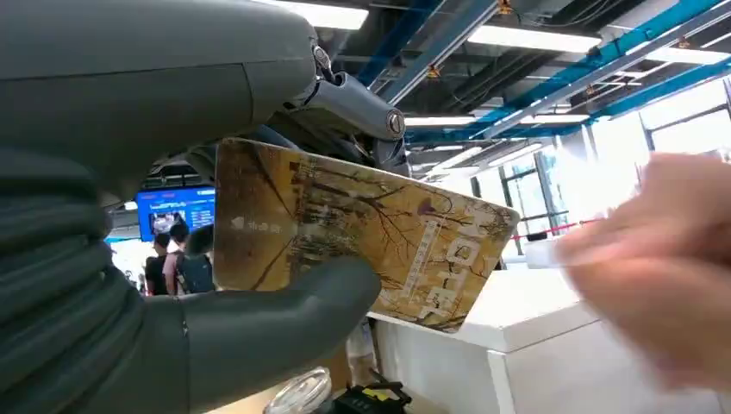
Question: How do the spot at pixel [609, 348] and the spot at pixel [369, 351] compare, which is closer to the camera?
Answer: The spot at pixel [609, 348]

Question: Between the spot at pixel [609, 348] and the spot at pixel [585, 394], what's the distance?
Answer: 3.4 centimeters

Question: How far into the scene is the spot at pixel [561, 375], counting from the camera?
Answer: 21.7 centimeters

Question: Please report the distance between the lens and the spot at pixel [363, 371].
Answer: 75.2 centimeters

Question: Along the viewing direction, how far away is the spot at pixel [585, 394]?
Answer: 22.0 centimeters

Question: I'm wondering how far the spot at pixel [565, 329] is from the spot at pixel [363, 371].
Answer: 59.8 centimeters

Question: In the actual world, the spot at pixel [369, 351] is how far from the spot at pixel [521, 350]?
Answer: 62.0 centimeters

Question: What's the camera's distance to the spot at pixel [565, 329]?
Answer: 22.4 centimeters

